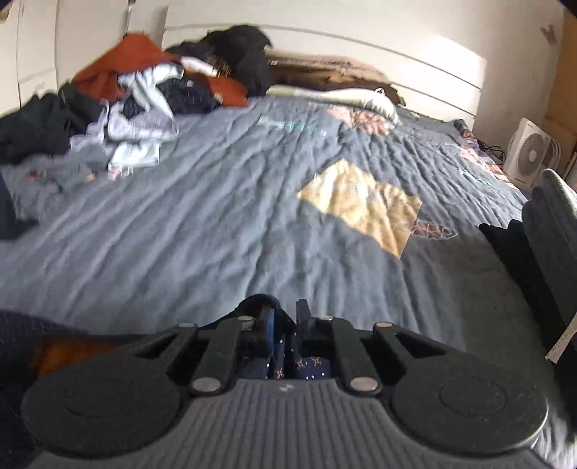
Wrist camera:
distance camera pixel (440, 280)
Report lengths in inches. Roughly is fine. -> 12 inches
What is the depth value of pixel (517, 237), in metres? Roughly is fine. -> 0.33 metres
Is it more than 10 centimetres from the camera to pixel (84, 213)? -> yes
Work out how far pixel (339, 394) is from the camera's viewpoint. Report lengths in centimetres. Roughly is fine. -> 6 centimetres
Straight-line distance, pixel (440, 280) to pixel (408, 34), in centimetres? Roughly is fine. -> 124 centimetres
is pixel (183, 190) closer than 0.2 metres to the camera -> no
